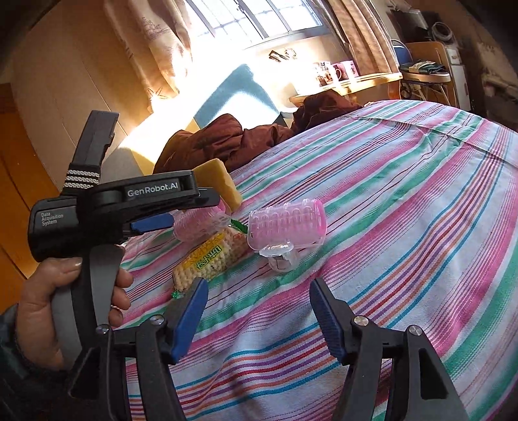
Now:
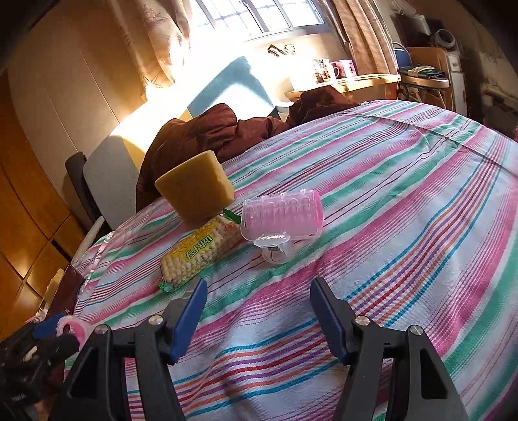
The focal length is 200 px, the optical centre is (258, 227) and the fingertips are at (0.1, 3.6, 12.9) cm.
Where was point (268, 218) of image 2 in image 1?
[273, 228]
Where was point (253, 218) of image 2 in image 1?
[259, 228]
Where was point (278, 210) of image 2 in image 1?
[282, 220]
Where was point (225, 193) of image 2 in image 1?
[233, 204]
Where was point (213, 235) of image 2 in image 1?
[222, 245]
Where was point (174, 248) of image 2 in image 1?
[185, 259]
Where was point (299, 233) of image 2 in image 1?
[303, 241]
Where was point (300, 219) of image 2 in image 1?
[303, 228]
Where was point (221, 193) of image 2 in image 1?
[229, 204]
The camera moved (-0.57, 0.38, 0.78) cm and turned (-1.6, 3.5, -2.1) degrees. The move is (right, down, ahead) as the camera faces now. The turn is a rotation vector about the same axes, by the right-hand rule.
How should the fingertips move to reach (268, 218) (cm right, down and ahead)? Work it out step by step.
In image 1: (273, 228)
Lens distortion: small
Corrected for the turn = (273, 228) rotated by (1.6, -3.5, 2.1) degrees = (261, 223)
Shift in x = 261 - 268 = -7 px, too small to triangulate
Depth ≈ 15.9 cm
Right of the camera = (x - centre x) × depth / focal length = (268 - 258) × 15.9 / 200 = 0.8 cm
Down from the camera = (y - centre y) × depth / focal length = (218 - 227) × 15.9 / 200 = -0.7 cm
From the fingertips = (right, down, depth) - fingertips = (0.8, -0.7, 15.9) - (0.1, 3.6, 12.9) = (0.7, -4.3, 3.0) cm
Would closing now pinch that exact spot? no
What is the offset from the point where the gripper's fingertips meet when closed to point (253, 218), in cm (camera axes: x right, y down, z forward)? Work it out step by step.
In image 1: (259, 228)
Lens distortion: small
Corrected for the turn = (259, 228) rotated by (1.6, -3.5, 2.1) degrees = (247, 222)
Shift in x = 247 - 253 = -6 px, too small to triangulate
Depth ≈ 16.6 cm
Right of the camera = (x - centre x) × depth / focal length = (253 - 258) × 16.6 / 200 = -0.4 cm
Down from the camera = (y - centre y) × depth / focal length = (218 - 227) × 16.6 / 200 = -0.7 cm
From the fingertips = (right, down, depth) - fingertips = (-0.4, -0.7, 16.6) - (0.1, 3.6, 12.9) = (-0.5, -4.3, 3.7) cm
Would closing now pinch that exact spot? no
